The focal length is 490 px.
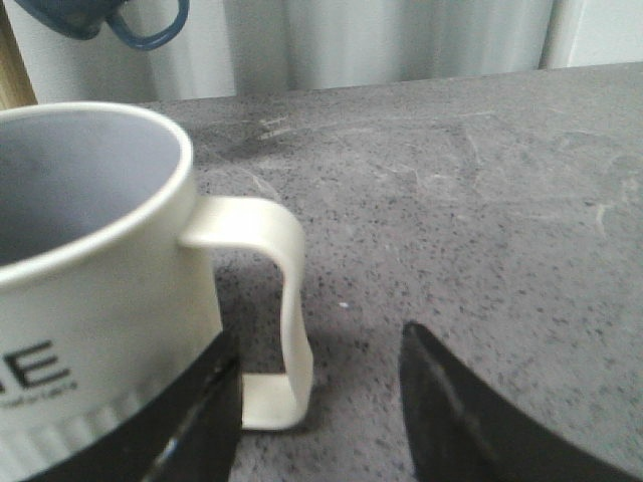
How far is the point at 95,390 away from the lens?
106mm

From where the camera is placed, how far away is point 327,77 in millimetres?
440

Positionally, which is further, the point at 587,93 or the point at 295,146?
the point at 587,93

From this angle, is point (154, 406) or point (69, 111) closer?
point (154, 406)

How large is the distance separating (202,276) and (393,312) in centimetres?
10.3

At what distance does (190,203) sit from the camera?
0.111m

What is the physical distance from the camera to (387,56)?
0.430m

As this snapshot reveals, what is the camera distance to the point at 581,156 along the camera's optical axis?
309 mm

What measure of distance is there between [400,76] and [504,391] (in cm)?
32.8

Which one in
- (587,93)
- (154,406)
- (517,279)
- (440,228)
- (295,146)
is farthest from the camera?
(587,93)

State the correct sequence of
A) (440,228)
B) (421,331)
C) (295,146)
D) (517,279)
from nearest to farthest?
(421,331) → (517,279) → (440,228) → (295,146)

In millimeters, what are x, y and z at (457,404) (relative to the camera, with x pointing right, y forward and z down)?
(22, 79, 28)

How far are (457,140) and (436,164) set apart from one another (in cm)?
3.8

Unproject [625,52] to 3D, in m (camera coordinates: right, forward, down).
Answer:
(0.267, 0.434, -0.154)

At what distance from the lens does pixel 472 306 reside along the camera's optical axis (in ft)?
0.678

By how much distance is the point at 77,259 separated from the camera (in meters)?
0.088

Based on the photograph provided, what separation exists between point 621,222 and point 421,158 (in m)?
0.114

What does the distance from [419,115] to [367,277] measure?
183mm

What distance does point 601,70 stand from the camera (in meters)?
0.428

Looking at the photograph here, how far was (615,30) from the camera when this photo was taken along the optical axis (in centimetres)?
41.9

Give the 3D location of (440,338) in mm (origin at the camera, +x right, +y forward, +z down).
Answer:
(47, 193, 43)

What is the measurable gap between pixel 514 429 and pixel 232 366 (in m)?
0.051

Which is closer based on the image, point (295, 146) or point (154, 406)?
point (154, 406)
